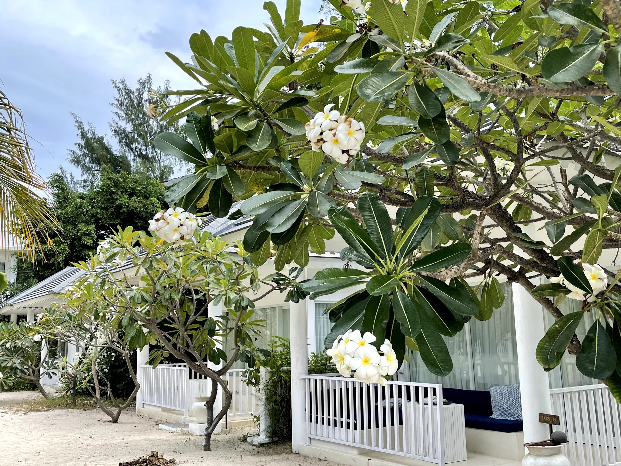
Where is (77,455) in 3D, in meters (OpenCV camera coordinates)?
(-3.42, 3.27, 7.14)

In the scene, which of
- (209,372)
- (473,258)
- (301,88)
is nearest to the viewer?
(473,258)

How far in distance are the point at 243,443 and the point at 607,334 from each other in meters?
7.10

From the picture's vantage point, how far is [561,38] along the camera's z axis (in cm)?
167

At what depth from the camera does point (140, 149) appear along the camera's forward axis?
29.0m

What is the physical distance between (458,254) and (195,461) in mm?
6181

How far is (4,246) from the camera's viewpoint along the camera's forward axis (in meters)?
3.39

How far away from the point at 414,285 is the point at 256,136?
0.66m

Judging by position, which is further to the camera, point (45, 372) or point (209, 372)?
point (45, 372)

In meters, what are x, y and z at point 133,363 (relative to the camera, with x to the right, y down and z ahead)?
(-4.82, 3.57, 13.29)

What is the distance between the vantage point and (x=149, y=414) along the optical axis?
1103 cm

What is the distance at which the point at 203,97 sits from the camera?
1724mm

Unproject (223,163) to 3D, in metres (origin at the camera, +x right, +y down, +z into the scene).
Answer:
(-0.29, -0.23, 1.61)

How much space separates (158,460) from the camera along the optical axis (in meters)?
5.83

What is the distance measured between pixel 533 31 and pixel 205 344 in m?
6.05

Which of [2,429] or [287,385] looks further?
[2,429]

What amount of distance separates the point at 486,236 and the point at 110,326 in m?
7.83

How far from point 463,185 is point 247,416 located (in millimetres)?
7366

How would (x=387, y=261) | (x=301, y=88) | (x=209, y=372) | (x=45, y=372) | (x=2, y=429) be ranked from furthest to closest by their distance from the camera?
1. (x=45, y=372)
2. (x=2, y=429)
3. (x=209, y=372)
4. (x=301, y=88)
5. (x=387, y=261)

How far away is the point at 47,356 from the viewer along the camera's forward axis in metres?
15.5

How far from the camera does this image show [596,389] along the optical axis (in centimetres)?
501

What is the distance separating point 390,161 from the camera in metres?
1.81

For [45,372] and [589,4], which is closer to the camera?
[589,4]
